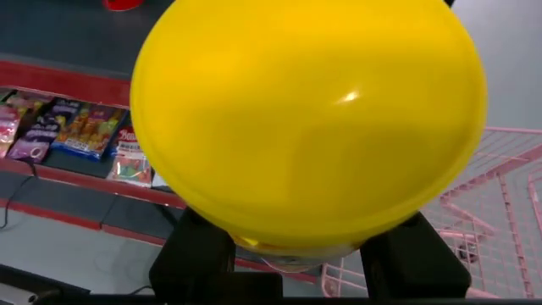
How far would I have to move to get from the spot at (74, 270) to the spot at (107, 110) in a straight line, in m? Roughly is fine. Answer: roughly 0.68 meters
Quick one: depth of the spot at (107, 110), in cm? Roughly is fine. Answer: roughly 83 centimeters
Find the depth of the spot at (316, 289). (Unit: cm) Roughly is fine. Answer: roughly 105 centimeters
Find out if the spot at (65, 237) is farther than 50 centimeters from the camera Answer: yes
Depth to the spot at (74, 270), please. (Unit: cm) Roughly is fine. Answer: roughly 108 centimeters
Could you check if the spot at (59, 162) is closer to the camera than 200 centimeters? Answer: yes
